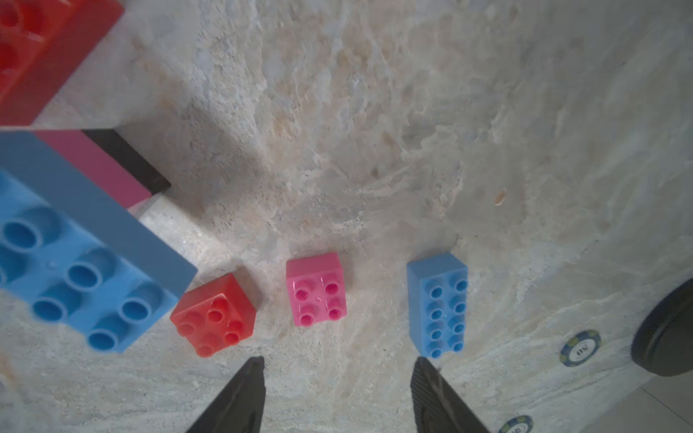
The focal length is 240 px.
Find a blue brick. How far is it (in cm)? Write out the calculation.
Location: (436, 275)
Edge pixels: (436, 255), (441, 355)
Size in the image = sqrt((441 - 436)^2 + (355 - 255)^2) = 100 px
Physical size ≈ 6.5 cm
Distance from the camera = focal length * physical size / size in the image = 240 * 6.5 / 100 = 15.6 cm
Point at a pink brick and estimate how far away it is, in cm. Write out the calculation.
Location: (314, 274)
Edge pixels: (289, 295), (344, 284)
Size in the image = sqrt((344 - 289)^2 + (295 - 284)^2) = 56 px
Physical size ≈ 3.1 cm
Distance from the camera = focal length * physical size / size in the image = 240 * 3.1 / 56 = 13.3 cm
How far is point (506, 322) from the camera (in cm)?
20.4
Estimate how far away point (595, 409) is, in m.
0.29
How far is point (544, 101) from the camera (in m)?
0.14
